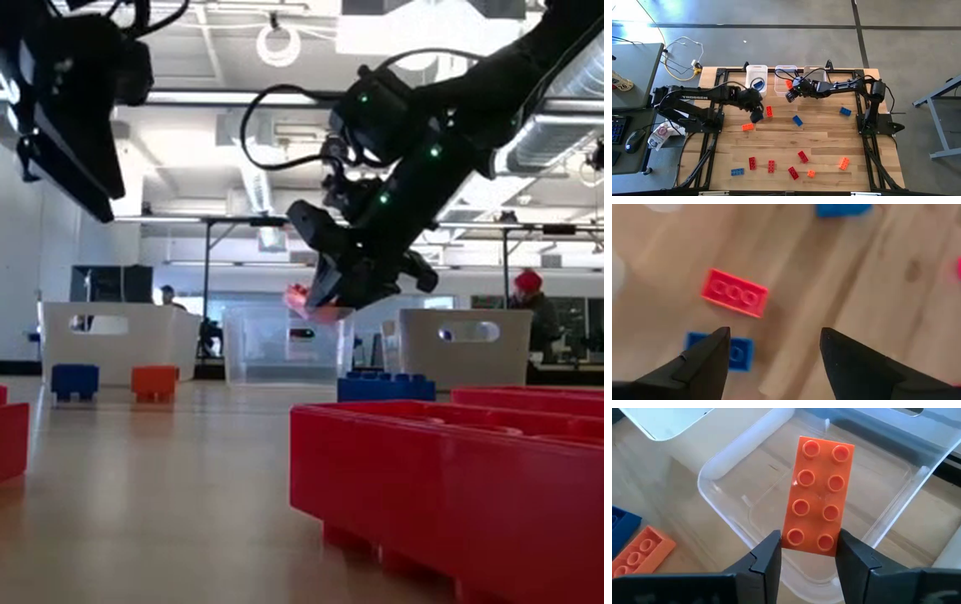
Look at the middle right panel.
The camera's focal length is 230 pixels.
Question: How far is the blue block at column 741, row 354 in front of your fingers, counting only the direction they point?
[A] 0.146 metres
[B] 0.095 metres
[C] 0.062 metres
[D] 0.040 metres
Answer: B

Question: I'm trying to aim at the blue block at column 741, row 354 — tell me the sideways and up/down shift.
[A] right 0.028 metres, up 0.072 metres
[B] left 0.028 metres, down 0.072 metres
[C] right 0.028 metres, down 0.072 metres
[D] left 0.028 metres, up 0.072 metres
Answer: B

